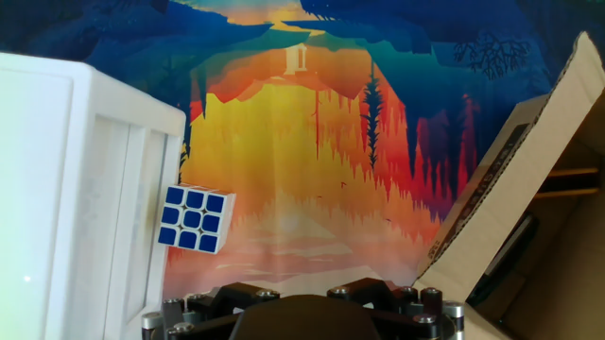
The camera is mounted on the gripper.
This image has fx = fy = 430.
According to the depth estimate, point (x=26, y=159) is two hundred forty-three millimetres from the camera.
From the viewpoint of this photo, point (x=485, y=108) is four hundred forty-seven millimetres away.
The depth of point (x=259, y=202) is four hundred forty-six millimetres.
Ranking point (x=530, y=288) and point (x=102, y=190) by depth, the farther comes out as point (x=530, y=288).
